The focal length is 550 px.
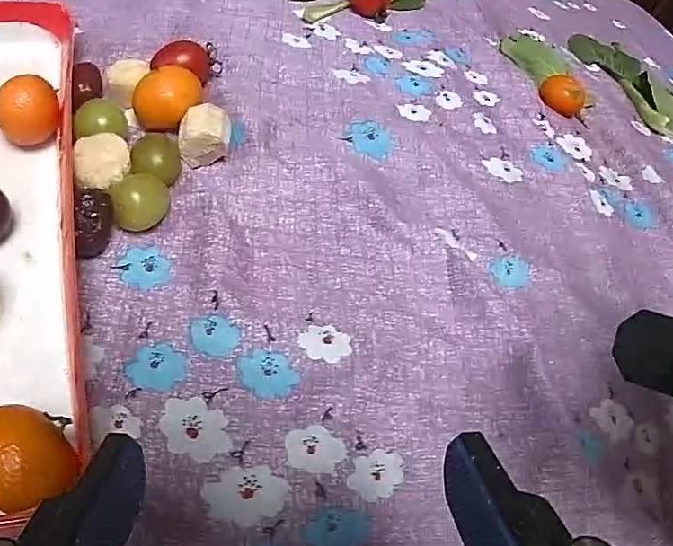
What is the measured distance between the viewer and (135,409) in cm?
17.9

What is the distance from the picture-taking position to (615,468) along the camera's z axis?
20.8 cm

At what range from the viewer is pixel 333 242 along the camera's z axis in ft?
0.810

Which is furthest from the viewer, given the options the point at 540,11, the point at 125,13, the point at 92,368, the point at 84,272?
the point at 540,11

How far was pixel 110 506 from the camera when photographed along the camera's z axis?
0.298 ft

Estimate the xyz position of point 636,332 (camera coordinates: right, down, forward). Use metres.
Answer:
(0.078, 0.014, 0.128)

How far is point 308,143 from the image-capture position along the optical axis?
0.934 ft

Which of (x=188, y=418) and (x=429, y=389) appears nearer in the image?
(x=188, y=418)

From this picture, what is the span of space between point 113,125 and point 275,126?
0.281 ft

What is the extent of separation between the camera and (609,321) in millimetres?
261

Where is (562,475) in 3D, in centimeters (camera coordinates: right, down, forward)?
(9.2, 8.0, 20.0)

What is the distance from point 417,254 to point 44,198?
0.558 ft

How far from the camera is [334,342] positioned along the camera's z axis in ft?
0.703

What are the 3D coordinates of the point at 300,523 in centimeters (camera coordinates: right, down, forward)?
(-1.1, 8.2, 16.9)

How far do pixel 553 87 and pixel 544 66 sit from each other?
0.047 meters

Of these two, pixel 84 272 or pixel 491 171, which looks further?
pixel 491 171

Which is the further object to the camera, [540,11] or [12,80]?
[540,11]

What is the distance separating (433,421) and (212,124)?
0.535ft

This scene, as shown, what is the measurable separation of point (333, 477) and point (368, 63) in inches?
10.82

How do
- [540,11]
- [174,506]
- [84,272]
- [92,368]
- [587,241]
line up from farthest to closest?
1. [540,11]
2. [587,241]
3. [84,272]
4. [92,368]
5. [174,506]

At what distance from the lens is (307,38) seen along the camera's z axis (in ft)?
1.194

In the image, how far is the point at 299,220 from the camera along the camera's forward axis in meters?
0.251

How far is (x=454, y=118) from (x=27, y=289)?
0.867ft
